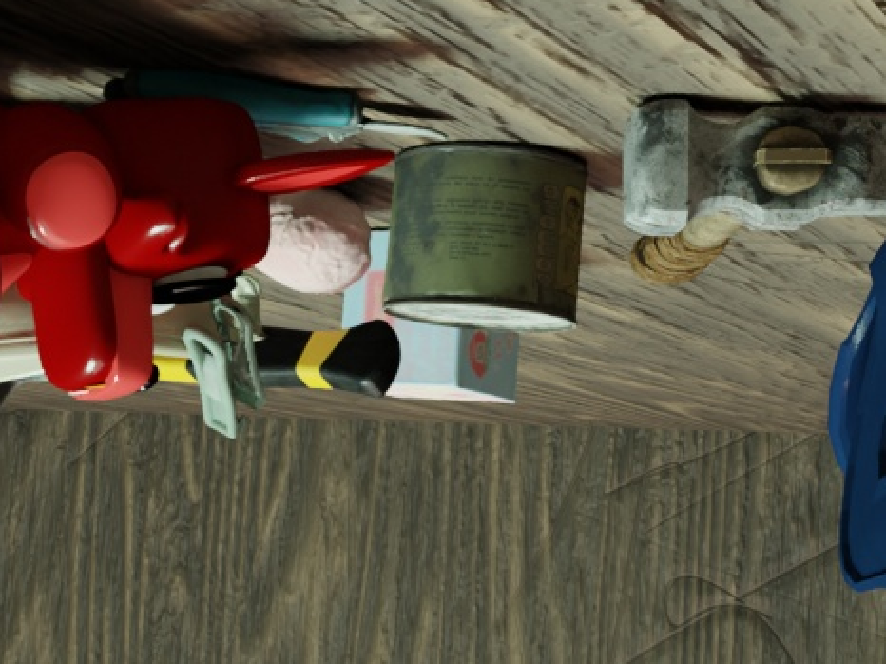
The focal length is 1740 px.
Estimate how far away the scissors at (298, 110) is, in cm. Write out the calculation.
Edges: (106, 82), (446, 136)
Actual size parallel to the image plane ≈ 13.9 cm
Size in the image = sqrt((446 - 106)^2 + (136 - 82)^2) = 344 px
Depth = focal length * actual size / size in the image = 1740 * 13.9 / 344 = 70.3 cm
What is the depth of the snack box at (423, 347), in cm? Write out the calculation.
Edges: (357, 280), (511, 403)
Actual size parallel to the image plane ≈ 11.7 cm
Size in the image = sqrt((511 - 357)^2 + (403 - 280)^2) = 197 px
Depth = focal length * actual size / size in the image = 1740 * 11.7 / 197 = 103.3 cm
